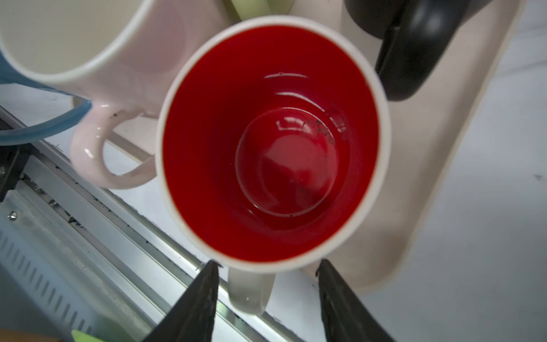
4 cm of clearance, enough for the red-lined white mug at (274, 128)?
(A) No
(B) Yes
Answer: A
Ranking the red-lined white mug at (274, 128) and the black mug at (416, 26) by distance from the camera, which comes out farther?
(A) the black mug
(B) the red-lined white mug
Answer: B
